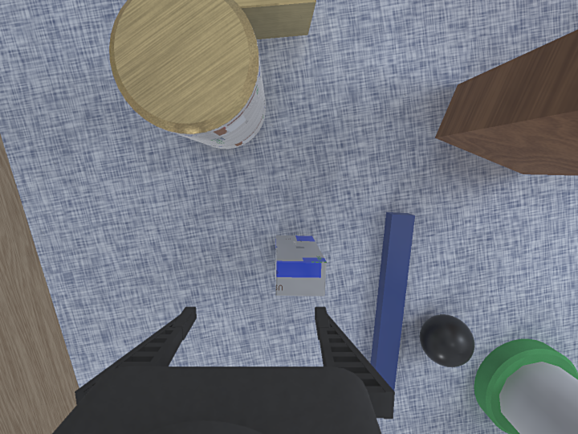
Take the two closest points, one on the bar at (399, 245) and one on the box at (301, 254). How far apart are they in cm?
6 cm
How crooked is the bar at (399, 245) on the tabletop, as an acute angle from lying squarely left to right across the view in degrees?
87 degrees
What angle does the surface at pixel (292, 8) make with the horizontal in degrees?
90 degrees
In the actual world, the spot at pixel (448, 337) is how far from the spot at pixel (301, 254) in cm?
15 cm
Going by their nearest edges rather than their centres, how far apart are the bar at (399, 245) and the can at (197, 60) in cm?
13 cm
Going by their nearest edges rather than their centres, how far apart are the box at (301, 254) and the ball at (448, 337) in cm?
11 cm
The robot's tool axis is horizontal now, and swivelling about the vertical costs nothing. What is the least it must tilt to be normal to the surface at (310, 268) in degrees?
90 degrees
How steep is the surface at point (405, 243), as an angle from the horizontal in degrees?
0 degrees
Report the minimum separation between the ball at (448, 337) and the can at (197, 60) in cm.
22 cm
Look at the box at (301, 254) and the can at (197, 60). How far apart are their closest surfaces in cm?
8 cm
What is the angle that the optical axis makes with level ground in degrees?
81 degrees
